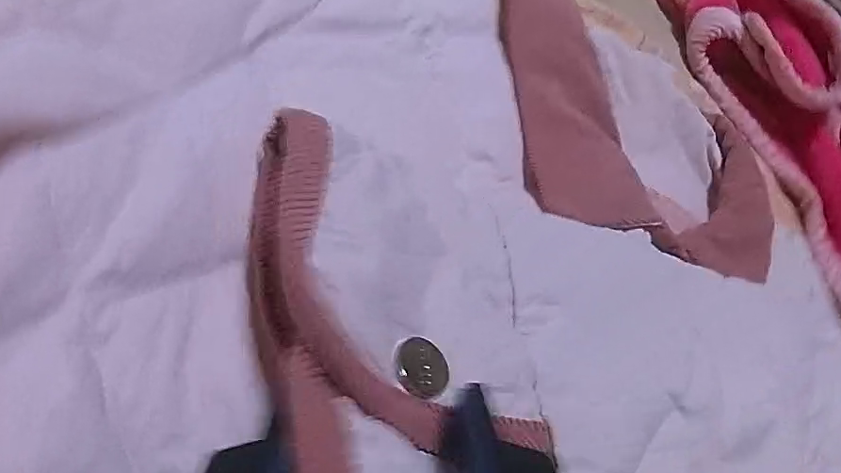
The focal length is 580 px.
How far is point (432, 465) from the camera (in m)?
0.115
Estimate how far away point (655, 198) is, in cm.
27.4
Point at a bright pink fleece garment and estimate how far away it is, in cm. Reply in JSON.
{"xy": [784, 106], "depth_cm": 50.5}
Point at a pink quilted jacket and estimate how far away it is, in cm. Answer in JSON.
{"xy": [77, 191], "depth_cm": 12.8}
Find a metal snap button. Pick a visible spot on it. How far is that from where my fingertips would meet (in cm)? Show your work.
Where the fingertips would meet: pixel (377, 416), depth ≈ 13.1 cm
Metal snap button: pixel (422, 367), depth ≈ 12.9 cm
Ahead = object depth - fingertip depth = 12.9 - 13.1 = -0.2 cm
Right of the fingertips ≈ 1.0 cm
Down from the fingertips ≈ -1.2 cm
Total distance = √(ahead² + right² + down²) = √((-0.2)² + 1.0² + (-1.2)²) = 1.6 cm
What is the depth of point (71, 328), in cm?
11.6
